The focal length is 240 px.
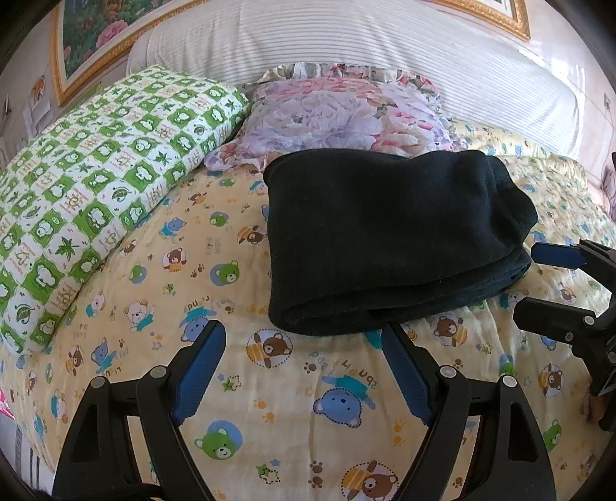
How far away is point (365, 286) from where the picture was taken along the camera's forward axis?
119 millimetres

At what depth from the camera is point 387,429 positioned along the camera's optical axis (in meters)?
0.103

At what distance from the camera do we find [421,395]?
0.065m

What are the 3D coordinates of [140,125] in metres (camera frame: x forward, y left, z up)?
(0.268, 0.258, 0.214)

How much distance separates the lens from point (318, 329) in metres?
0.142

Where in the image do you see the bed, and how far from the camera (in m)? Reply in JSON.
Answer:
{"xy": [308, 405], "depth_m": 0.119}

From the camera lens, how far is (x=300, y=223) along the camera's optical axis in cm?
14.0

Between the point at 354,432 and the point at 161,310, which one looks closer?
the point at 354,432

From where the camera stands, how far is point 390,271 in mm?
122

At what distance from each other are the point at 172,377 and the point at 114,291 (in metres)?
0.185

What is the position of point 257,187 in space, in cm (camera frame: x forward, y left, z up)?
(28.9, 5.8, 9.1)

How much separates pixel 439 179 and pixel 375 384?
152 mm

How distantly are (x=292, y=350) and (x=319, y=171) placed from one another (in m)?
0.125

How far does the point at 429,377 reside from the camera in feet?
0.224

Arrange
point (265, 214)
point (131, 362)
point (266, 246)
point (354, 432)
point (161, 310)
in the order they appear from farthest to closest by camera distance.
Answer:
point (265, 214)
point (266, 246)
point (161, 310)
point (131, 362)
point (354, 432)

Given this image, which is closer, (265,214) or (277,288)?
(277,288)

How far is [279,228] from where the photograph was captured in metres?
0.145

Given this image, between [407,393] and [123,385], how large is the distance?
0.358 feet
